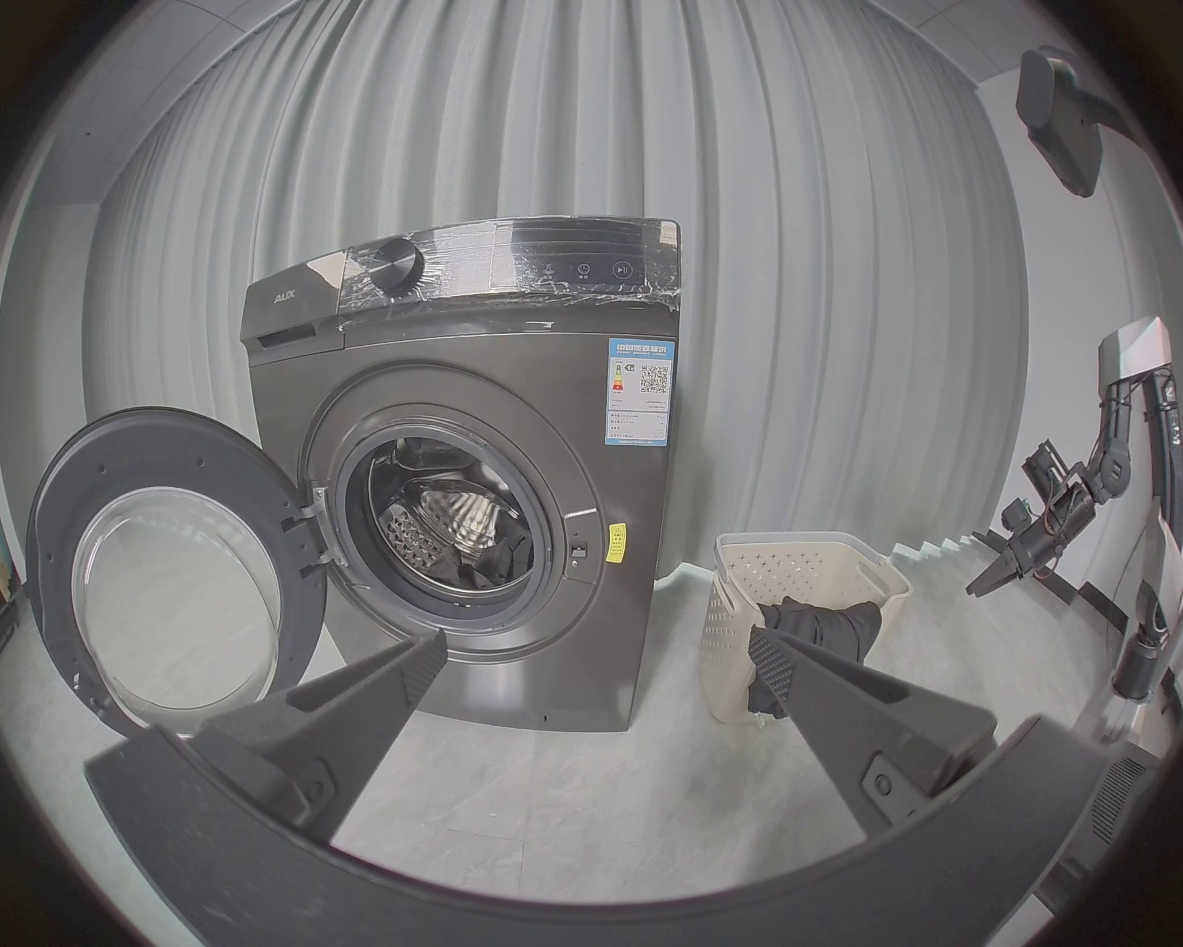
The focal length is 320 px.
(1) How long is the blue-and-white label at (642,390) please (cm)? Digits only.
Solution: 11.0
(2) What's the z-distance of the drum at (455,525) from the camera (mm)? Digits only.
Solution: 710
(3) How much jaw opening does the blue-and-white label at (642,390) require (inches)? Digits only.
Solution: 2.6
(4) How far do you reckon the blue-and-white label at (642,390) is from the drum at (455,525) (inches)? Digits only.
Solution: 22.7
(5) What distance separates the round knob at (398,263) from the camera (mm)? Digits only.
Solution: 262
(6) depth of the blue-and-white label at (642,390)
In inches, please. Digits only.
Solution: 12.6
